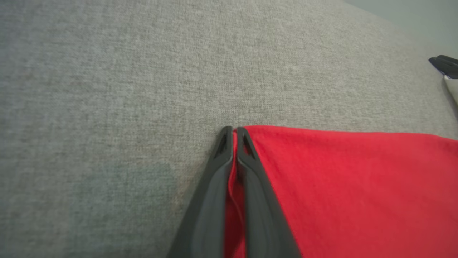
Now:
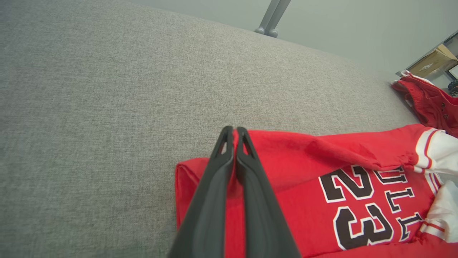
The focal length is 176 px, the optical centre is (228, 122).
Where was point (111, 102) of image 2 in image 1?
[77, 212]
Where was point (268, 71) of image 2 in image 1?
[367, 84]
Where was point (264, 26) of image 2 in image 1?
out of view
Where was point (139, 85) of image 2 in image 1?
[138, 154]
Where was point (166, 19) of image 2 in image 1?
out of view
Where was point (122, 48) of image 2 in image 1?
[99, 49]
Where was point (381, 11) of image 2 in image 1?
out of view
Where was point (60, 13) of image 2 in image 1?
out of view
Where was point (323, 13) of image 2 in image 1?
out of view
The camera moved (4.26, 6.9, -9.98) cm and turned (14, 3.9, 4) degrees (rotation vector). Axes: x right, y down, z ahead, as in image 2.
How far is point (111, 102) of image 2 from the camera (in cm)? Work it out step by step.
Match in image 1: (77, 212)
Lens distortion: too large to triangulate
Depth by eye ≈ 14.9 cm
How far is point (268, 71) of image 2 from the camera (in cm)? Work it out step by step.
Match in image 1: (367, 84)
Lens distortion: too large to triangulate
Depth by eye ≈ 24.6 cm
